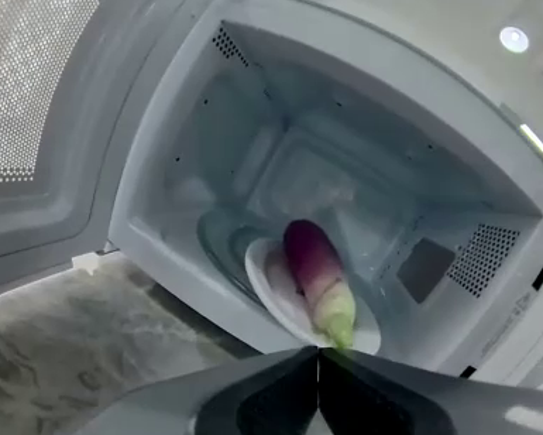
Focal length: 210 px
### Report the depth value at the spot at (326,154). Give it in mm.
Estimated at 394 mm.

### What depth would a depth sensor at the camera report for the spot at (388,201)? Give it in mm.
About 368 mm from the camera.

### Depth comparison between the spot at (271,195) and the spot at (380,201): which is farther?
The spot at (271,195) is more distant.

### i need the depth for the spot at (349,215)
Give it in mm.
Approximately 397 mm.

### Camera distance of the spot at (340,184)? Give it in mm.
The camera is 396 mm from the spot at (340,184).

